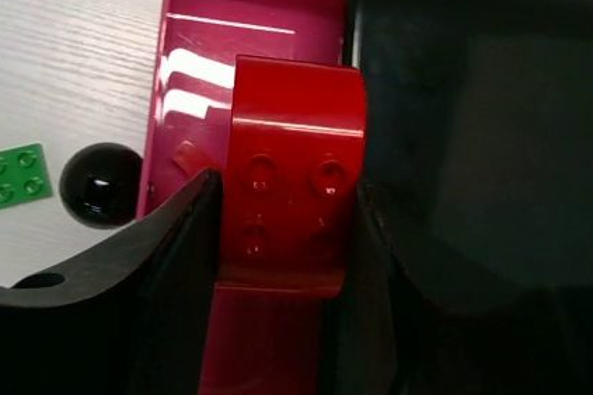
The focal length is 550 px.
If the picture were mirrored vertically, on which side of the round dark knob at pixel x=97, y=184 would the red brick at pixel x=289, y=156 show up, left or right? right
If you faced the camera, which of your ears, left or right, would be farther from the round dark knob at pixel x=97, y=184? left
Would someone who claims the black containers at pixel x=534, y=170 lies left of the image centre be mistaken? yes
